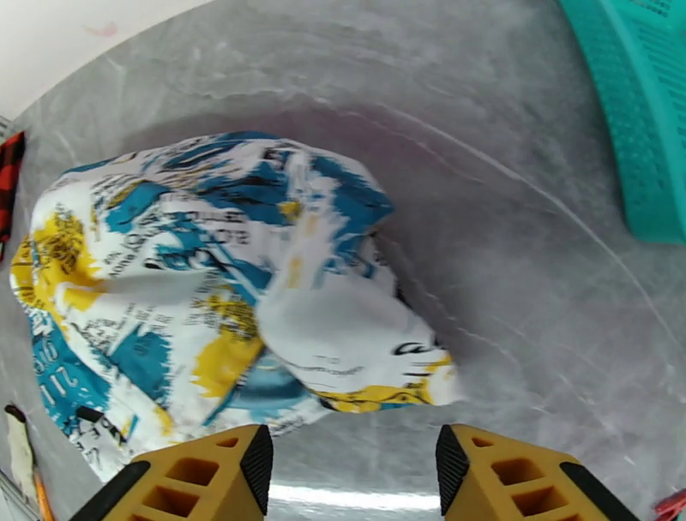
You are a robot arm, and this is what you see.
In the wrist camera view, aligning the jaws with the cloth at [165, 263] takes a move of 4in left and 1in up.
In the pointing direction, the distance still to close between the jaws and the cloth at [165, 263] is 3in.
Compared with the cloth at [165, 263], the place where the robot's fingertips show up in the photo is lower.
